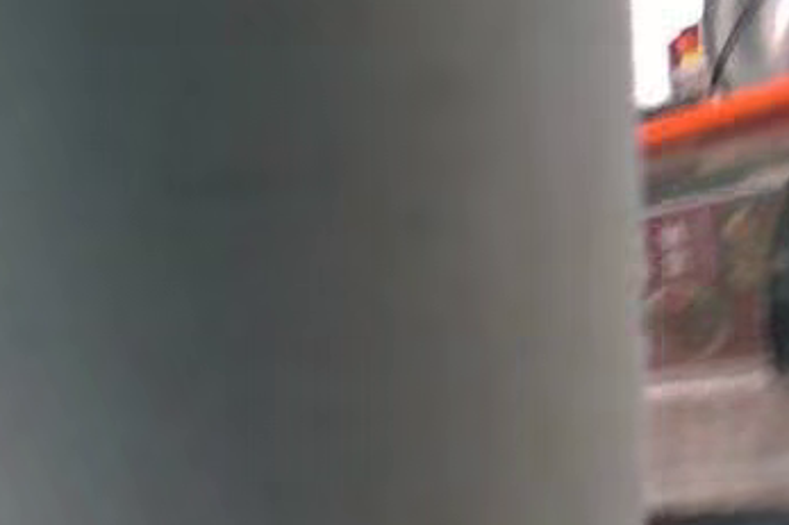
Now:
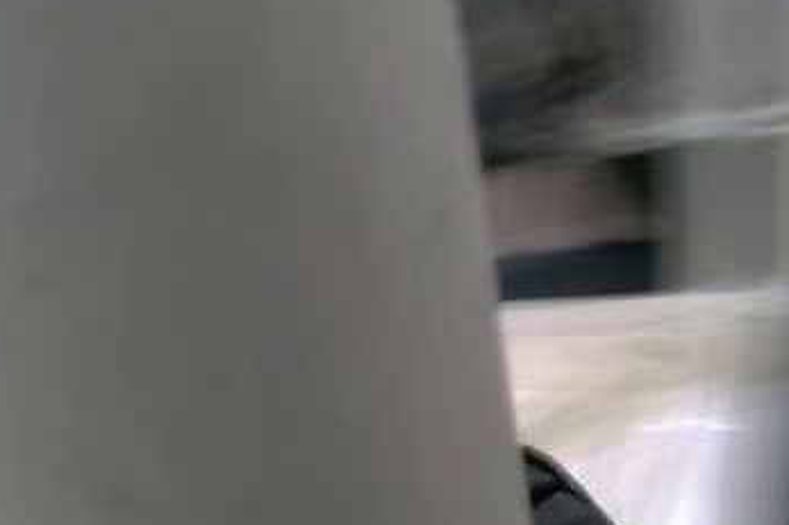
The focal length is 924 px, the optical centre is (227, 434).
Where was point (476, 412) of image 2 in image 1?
moved
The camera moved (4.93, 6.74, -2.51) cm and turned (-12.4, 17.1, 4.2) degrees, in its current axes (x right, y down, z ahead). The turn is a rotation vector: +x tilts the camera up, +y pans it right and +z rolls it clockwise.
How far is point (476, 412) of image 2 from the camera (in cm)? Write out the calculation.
Match in image 1: it moved, so can't triangulate
Estimated depth: about 5.4 cm
